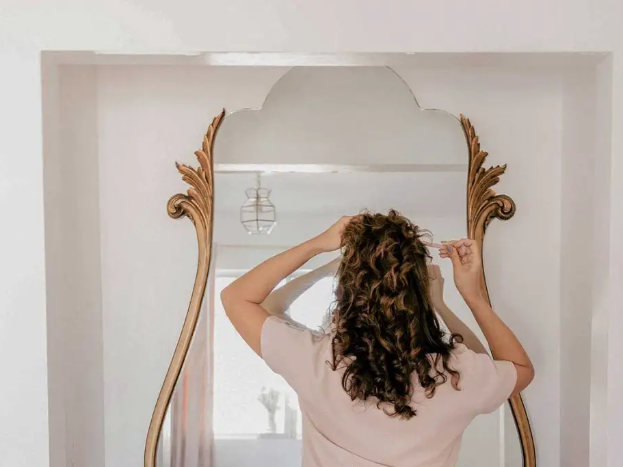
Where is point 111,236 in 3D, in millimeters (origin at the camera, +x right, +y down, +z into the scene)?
(-474, 6, 1790)

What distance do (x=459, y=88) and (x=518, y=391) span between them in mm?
724

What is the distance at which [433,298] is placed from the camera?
167cm

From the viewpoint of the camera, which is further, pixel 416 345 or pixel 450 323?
pixel 450 323

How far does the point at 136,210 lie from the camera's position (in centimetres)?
179

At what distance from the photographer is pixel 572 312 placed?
5.64ft

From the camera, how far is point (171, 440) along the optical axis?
68.6 inches

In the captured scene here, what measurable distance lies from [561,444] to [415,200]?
2.22 ft

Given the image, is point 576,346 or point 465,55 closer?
point 465,55

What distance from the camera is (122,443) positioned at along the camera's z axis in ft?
5.87

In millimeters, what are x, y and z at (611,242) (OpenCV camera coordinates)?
(573, 17, 1425)

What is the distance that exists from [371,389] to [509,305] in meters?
0.66

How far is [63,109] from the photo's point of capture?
1.71 meters

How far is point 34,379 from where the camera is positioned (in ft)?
4.71

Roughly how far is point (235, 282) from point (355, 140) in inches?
18.9

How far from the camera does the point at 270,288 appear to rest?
1.46 meters

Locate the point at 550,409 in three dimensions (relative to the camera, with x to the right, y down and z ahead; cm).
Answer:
(57, 42, 178)

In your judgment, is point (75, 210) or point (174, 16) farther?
point (75, 210)

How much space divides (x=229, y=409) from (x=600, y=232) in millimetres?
903

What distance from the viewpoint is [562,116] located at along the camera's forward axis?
176cm

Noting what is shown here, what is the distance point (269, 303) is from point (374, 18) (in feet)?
2.11
